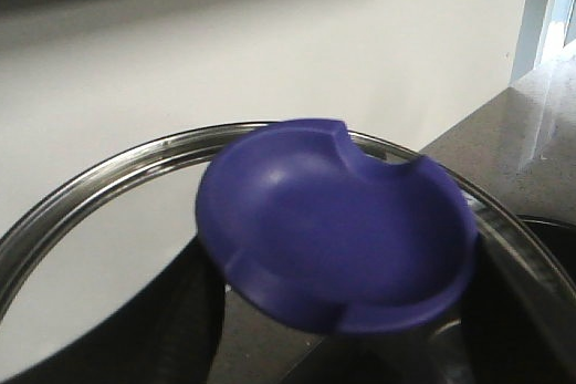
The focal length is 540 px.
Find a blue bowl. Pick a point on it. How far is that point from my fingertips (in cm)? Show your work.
Where the fingertips would meet: at (347, 273), depth ≈ 11.6 cm
Blue bowl: at (337, 239), depth ≈ 11.4 cm
Forward = object depth - fingertip depth = 11.4 - 11.6 = -0.2 cm
Right of the fingertips ≈ -0.2 cm
Down from the fingertips ≈ -0.8 cm
Total distance = sqrt(forward^2 + right^2 + down^2) = sqrt((-0.2)^2 + (-0.2)^2 + (-0.8)^2) = 0.8 cm
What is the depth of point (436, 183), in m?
0.125
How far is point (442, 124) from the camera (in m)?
0.755
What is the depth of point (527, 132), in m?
0.774
